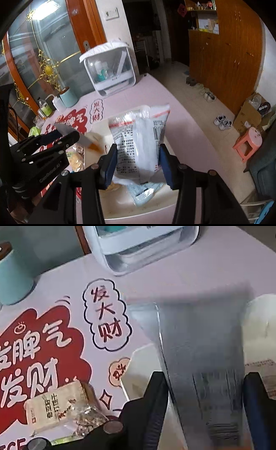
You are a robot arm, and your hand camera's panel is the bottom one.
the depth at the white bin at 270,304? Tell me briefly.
32.7cm, roughly.
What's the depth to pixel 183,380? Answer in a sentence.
It's about 11.6cm away.
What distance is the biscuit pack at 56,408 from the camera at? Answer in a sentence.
Its depth is about 38.2cm.
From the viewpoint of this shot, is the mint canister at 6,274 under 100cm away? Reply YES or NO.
YES
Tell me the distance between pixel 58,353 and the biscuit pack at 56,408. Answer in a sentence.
I get 12.3cm.
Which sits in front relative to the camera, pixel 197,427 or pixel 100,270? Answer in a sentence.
Pretty sure it's pixel 197,427.
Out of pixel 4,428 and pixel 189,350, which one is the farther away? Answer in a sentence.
That would be pixel 4,428.
